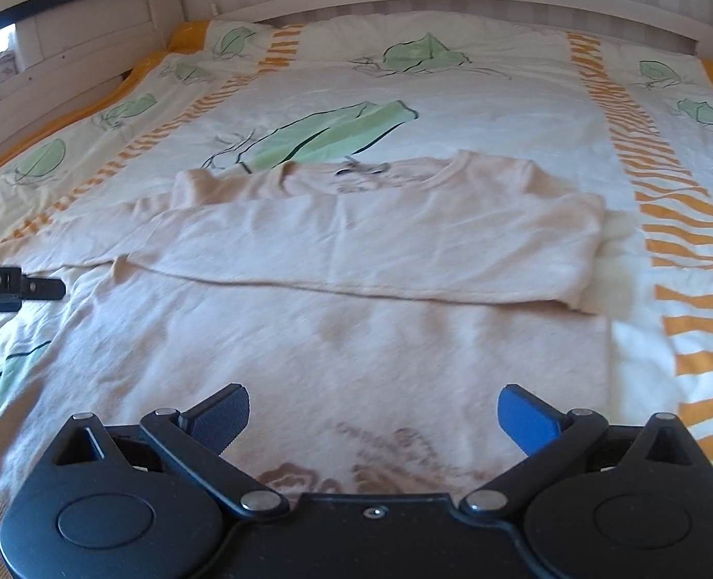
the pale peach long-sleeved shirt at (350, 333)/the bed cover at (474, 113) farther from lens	The bed cover
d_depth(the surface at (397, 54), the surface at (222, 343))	0.60 meters
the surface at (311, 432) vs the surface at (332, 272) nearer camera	The surface at (311, 432)
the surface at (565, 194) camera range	0.27 meters
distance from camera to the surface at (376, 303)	0.21 meters
